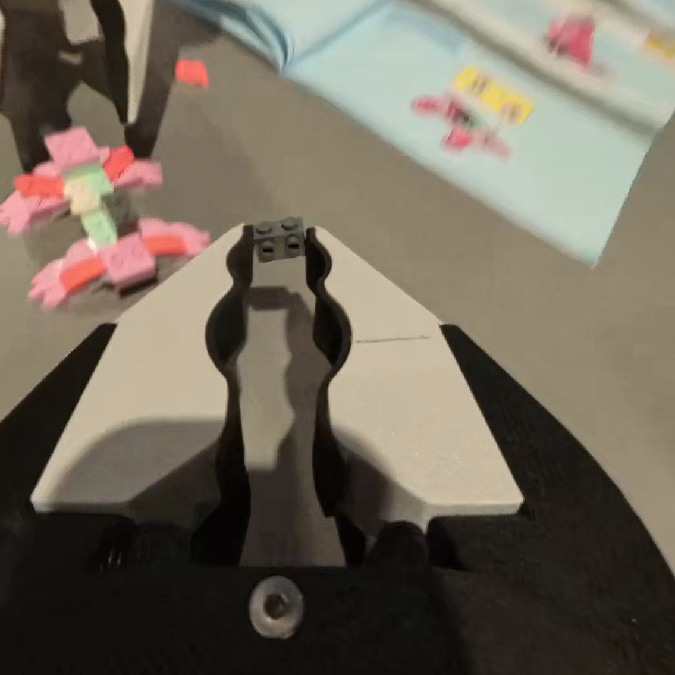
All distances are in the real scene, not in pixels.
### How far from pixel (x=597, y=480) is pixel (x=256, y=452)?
0.116m

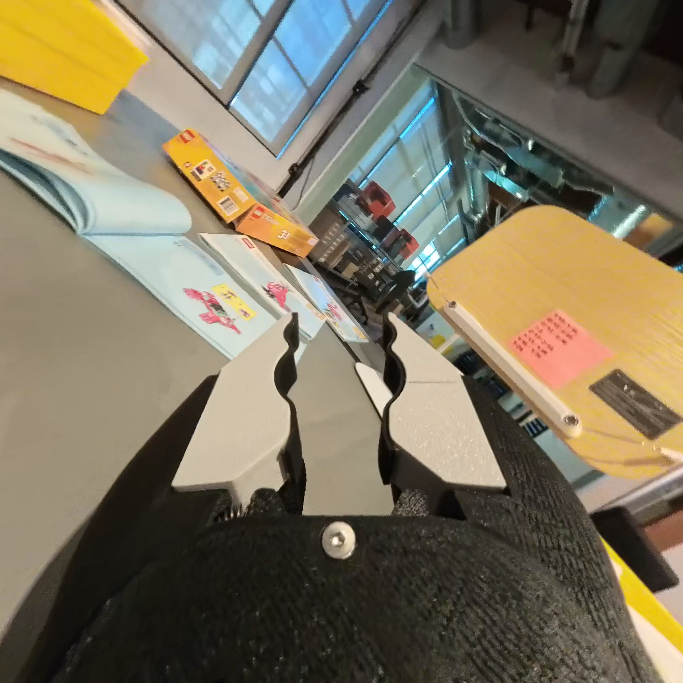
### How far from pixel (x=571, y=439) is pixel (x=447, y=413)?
0.335m

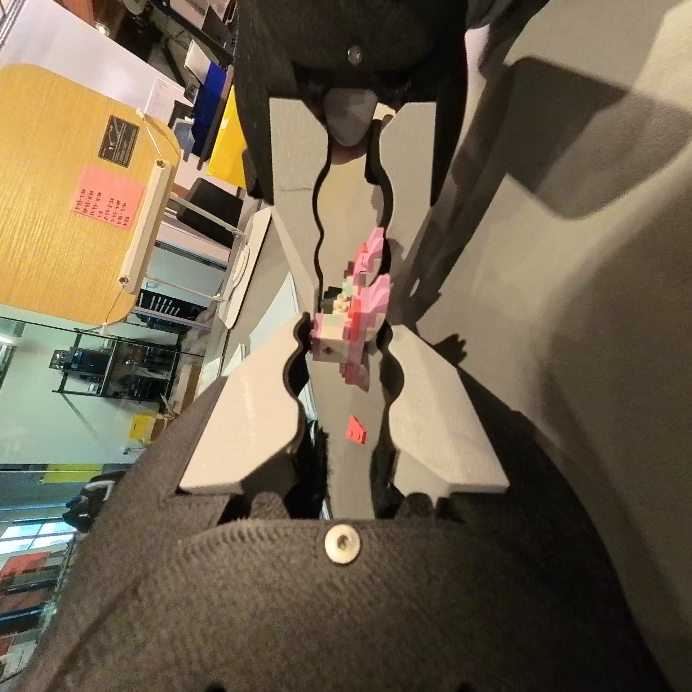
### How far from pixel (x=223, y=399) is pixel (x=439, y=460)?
0.061m

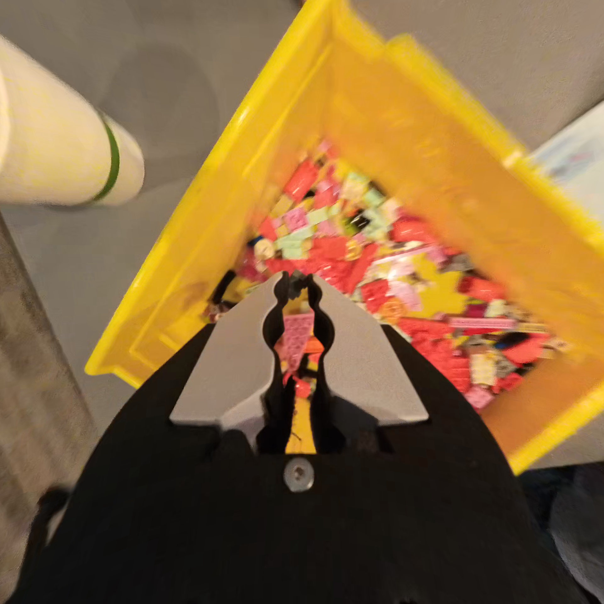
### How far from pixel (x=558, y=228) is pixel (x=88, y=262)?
0.336m

